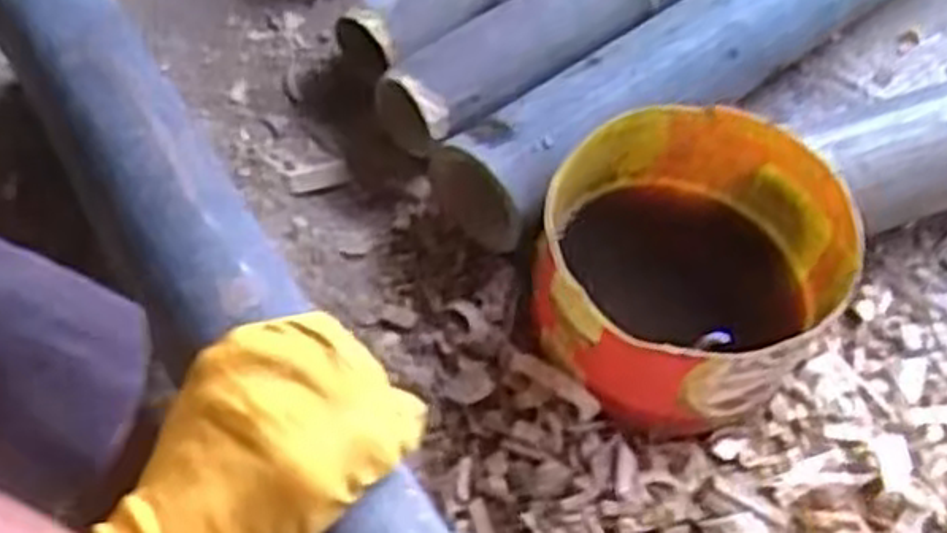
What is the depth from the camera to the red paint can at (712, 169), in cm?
56.8
